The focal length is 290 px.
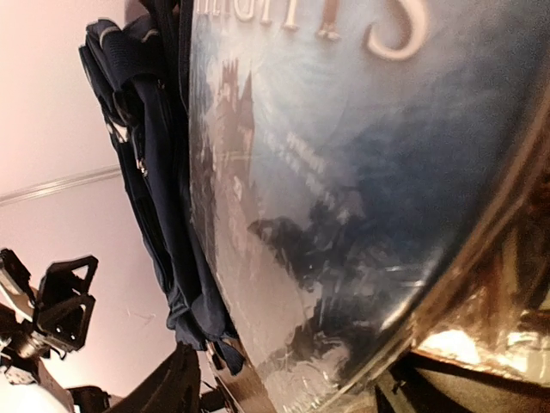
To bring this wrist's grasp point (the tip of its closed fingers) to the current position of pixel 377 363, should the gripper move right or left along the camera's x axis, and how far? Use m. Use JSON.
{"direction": "right", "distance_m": 0.025}

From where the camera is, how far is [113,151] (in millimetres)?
800

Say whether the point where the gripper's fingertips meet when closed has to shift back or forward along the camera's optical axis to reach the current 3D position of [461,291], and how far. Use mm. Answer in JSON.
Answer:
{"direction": "back", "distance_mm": 45}

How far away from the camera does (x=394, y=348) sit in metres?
0.06

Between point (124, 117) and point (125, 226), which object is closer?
point (124, 117)

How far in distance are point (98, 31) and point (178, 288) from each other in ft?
0.92

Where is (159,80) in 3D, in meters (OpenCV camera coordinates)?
(-0.099, -0.103, 0.213)

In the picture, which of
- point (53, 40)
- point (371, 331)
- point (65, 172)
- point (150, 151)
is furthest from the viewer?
point (65, 172)

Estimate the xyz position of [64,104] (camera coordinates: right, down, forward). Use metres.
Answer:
(-0.484, -0.226, 0.508)

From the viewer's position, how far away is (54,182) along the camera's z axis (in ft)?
2.64

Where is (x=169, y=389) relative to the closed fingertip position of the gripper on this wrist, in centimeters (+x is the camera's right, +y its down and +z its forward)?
(-2.9, -0.8, -3.2)

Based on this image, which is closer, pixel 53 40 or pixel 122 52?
pixel 122 52

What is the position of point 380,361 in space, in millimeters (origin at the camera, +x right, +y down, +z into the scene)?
(27, 42, 68)

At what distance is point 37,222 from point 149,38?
91.3 centimetres

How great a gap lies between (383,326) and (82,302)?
1.040ft

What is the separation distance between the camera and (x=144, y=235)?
240 mm

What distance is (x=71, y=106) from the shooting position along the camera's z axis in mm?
526

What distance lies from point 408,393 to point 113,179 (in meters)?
1.07

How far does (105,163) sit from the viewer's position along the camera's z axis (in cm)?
85.5

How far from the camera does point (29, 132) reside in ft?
1.73

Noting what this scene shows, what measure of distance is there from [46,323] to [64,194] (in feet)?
2.62

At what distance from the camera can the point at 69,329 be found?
25.5cm

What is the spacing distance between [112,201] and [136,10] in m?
0.71

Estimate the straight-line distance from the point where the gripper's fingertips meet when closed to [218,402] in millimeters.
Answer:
746

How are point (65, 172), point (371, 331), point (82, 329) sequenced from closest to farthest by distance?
1. point (371, 331)
2. point (82, 329)
3. point (65, 172)

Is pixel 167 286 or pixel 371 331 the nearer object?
pixel 371 331

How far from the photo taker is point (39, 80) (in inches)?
15.79
